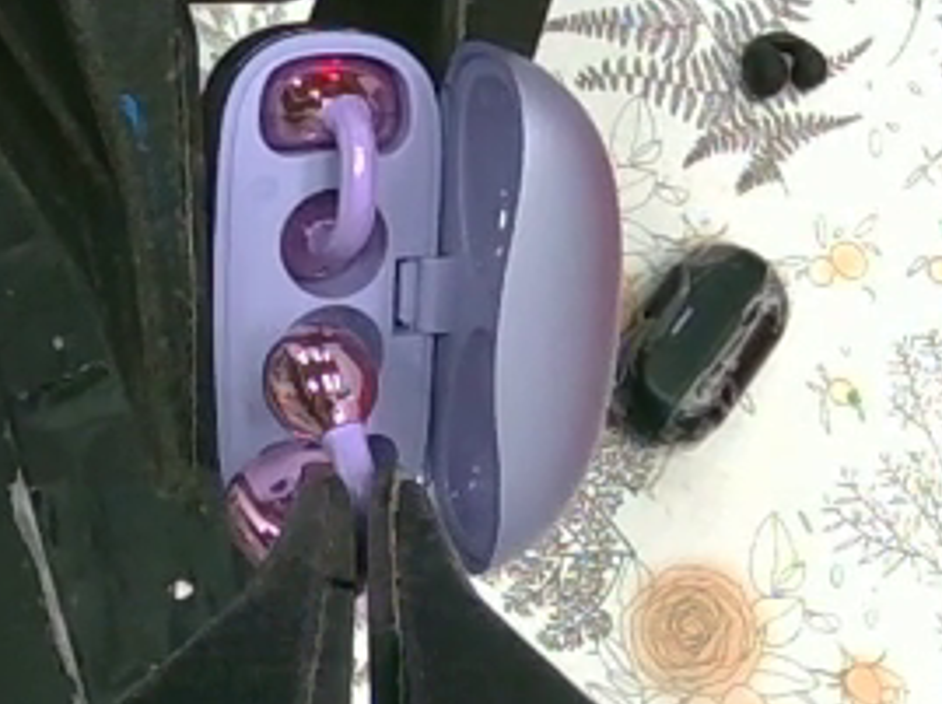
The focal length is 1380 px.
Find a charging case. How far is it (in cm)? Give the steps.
Position in the image: (485, 292)
Edges: (215, 299), (618, 299)
Size in pixels = 618 - 215 = 403 px
Real size ≈ 4.7 cm
Depth = focal length * real size / size in pixels = 1380 * 4.7 / 403 = 16.1 cm
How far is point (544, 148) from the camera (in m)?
0.15
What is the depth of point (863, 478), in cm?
42.7
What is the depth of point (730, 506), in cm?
42.7
